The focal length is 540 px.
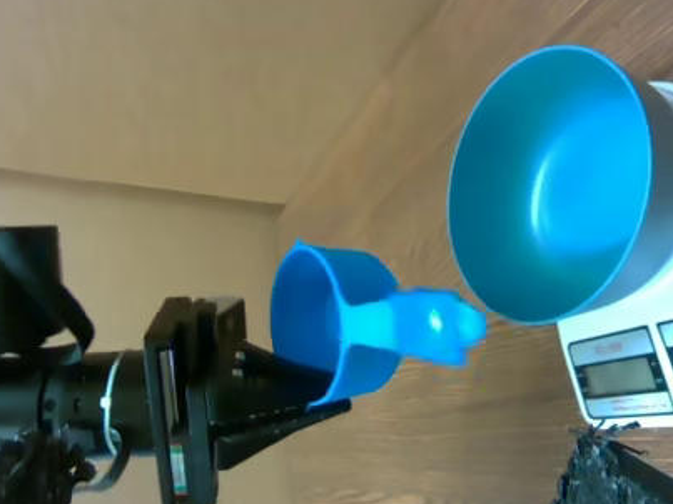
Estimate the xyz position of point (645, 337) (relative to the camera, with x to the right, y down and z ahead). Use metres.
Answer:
(0.196, 0.055, 0.346)

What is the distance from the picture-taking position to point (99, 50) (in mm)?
636

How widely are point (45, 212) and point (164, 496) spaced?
787mm

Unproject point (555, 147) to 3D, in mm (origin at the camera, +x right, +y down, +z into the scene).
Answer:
(156, -75, 393)

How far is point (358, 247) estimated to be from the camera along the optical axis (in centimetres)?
77.7

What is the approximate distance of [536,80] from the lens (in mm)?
355

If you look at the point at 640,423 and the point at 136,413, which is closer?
the point at 136,413

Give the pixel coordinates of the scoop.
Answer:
[334, 319]

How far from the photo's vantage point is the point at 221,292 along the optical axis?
101.6 cm

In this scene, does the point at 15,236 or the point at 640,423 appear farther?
the point at 640,423

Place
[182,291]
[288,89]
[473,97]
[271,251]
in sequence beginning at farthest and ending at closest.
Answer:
[271,251] > [182,291] > [288,89] > [473,97]

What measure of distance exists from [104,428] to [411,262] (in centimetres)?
44.5

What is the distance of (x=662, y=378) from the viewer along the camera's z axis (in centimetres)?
33.7

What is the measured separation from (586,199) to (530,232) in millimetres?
46

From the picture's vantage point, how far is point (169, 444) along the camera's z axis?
255 millimetres

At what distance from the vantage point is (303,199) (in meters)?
1.01

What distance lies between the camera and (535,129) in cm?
39.2

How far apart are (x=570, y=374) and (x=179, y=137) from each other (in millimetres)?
632
